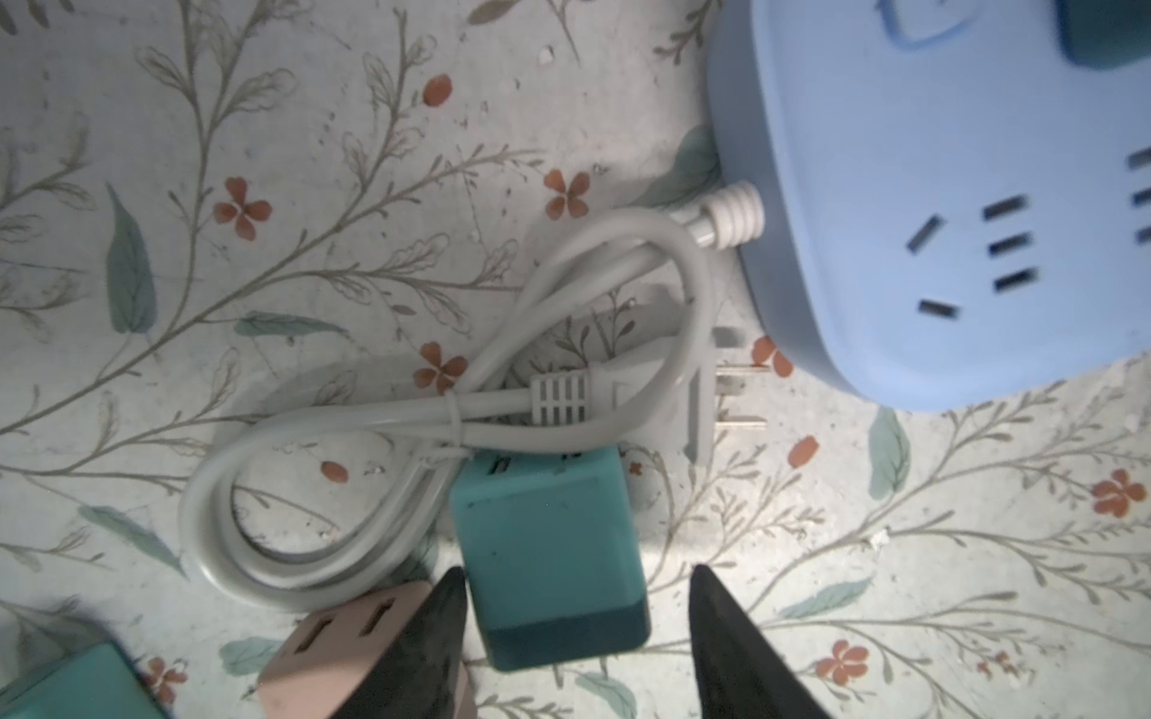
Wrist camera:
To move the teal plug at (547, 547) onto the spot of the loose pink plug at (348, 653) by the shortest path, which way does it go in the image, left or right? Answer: left
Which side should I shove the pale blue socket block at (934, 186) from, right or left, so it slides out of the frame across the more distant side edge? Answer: right
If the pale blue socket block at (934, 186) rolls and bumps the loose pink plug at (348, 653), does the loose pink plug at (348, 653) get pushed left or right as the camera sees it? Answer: left
